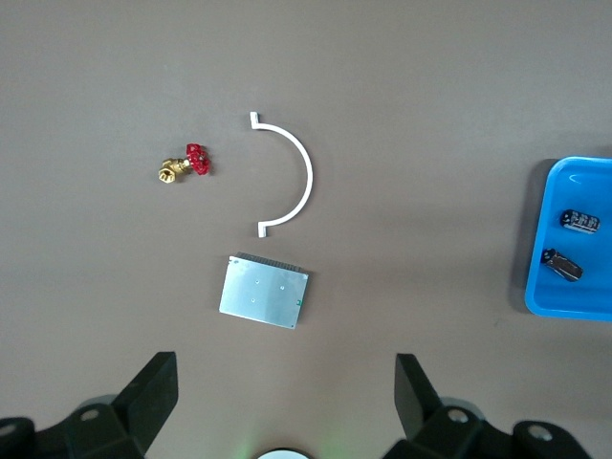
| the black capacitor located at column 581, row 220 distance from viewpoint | 0.582 m |
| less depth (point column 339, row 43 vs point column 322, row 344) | Point column 339, row 43 |
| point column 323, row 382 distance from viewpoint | 0.673 m |
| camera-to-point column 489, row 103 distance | 0.583 m |
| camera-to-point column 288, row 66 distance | 0.578 m |
